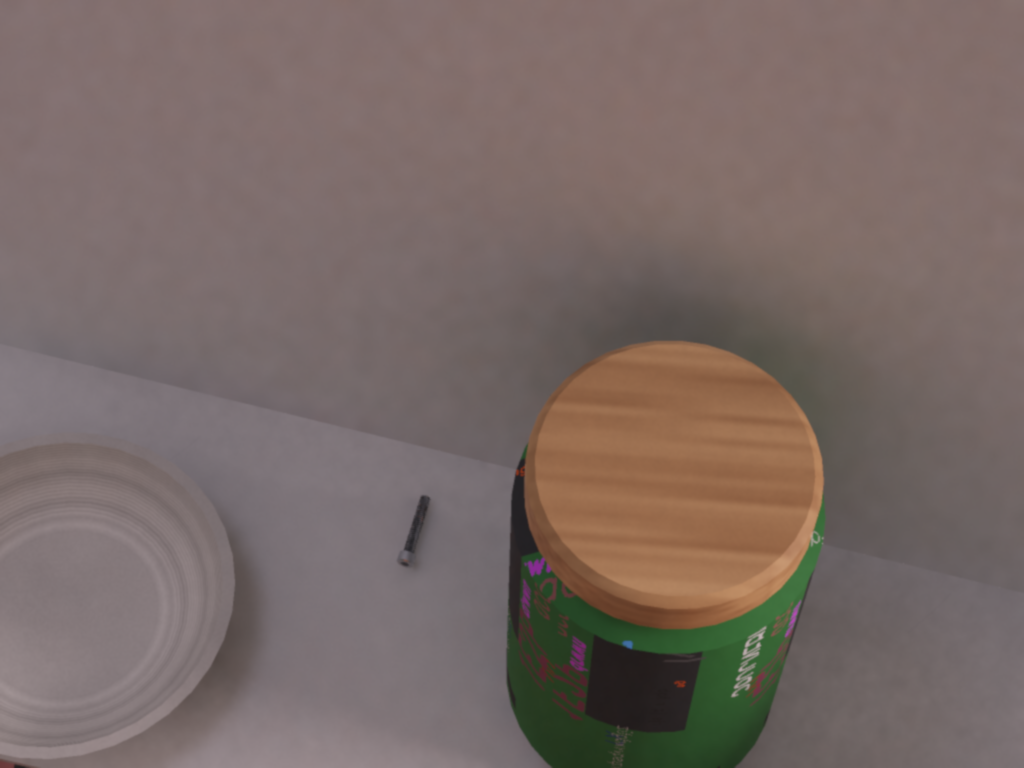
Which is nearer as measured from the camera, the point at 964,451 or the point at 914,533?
the point at 964,451

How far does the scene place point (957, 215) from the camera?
0.480m

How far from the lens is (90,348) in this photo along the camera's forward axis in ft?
2.099

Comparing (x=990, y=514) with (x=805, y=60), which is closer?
(x=805, y=60)

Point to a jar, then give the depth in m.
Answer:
(659, 558), 0.487 m

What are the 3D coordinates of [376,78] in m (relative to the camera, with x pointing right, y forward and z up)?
(-0.028, 0.491, 0.064)

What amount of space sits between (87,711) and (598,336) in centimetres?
16.3

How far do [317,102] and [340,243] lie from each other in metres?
0.057

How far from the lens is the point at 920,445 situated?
1.859 ft

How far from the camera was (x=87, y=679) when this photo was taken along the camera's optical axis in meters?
0.602

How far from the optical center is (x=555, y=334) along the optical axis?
566 millimetres

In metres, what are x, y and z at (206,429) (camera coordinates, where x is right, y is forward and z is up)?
(-0.083, 0.641, -0.012)

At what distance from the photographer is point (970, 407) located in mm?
545

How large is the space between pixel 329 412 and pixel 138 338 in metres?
0.055

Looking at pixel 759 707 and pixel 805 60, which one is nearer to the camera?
pixel 805 60

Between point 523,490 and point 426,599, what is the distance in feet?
0.368

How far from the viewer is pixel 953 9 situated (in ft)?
1.392

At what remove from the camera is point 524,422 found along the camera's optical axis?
0.611 meters
